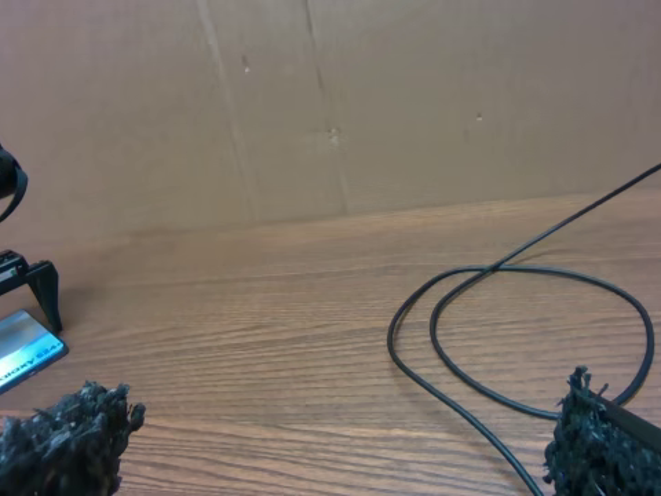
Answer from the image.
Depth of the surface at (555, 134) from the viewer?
53.9 cm.
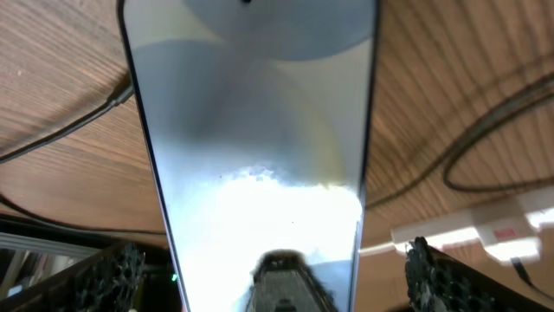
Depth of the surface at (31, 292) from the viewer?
6.0 cm.
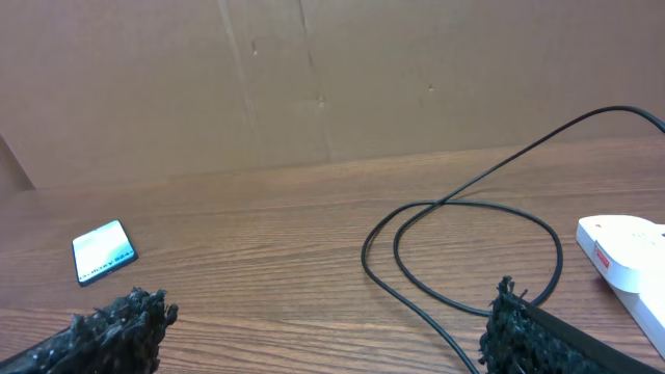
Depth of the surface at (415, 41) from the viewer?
53.1 cm.
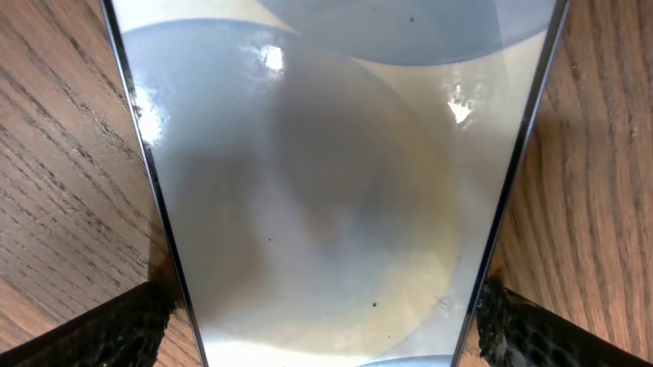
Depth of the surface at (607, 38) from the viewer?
6.4 cm.
